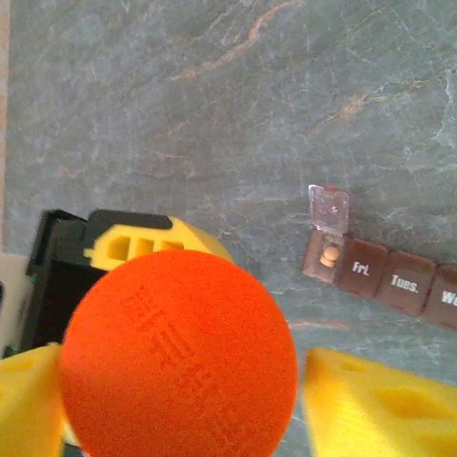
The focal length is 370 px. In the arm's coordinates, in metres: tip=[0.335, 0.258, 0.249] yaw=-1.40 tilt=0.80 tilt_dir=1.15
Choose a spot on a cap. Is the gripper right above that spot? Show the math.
Cap: pixel (178, 352)
Spot straight below the gripper: (188, 365)
Error right in the image ≈ 0.010 m (measured parallel to the ground, though from here the point appears left of the landing spot)
Error up in the image ≈ 0.009 m
Image right, in the arm's axes = (cos(yaw), sin(yaw)) = (cos(-1.40), sin(-1.40)) = (0.170, -0.985)
Image up, in the arm's axes = (-sin(yaw), cos(yaw)) = (0.985, 0.170)
Move = error right * image right + error up * image up = 0.010 * (0.170, -0.985) + 0.009 * (0.985, 0.170) = (0.011, -0.008) m
Goal = tip + move = (0.335, 0.258) + (0.011, -0.008) = (0.346, 0.250) m
Distance to move = sqrt(0.011^2 + (-0.008)^2) = 0.014 m
Lined up (within 0.02 m)? 0.014 < 0.02, so yes
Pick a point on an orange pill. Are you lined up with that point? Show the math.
Orange pill: pixel (328, 256)
Spot straight below the gripper: (188, 365)
Error right in the image ≈ -0.040 m (measured parallel to the ground, though from here the point appears right of the landing spot)
Error up in the image ≈ 0.003 m
Image right, in the arm's axes = (cos(yaw), sin(yaw)) = (cos(-1.40), sin(-1.40)) = (0.170, -0.985)
Image up, in the arm's axes = (-sin(yaw), cos(yaw)) = (0.985, 0.170)
Move = error right * image right + error up * image up = -0.040 * (0.170, -0.985) + 0.003 * (0.985, 0.170) = (-0.004, 0.040) m
Goal = tip + move = (0.335, 0.258) + (-0.004, 0.040) = (0.331, 0.298) m
Distance to move = sqrt((-0.004)^2 + 0.040^2) = 0.040 m
Lined up (within 0.02 m)? 0.040 >= 0.02, so no
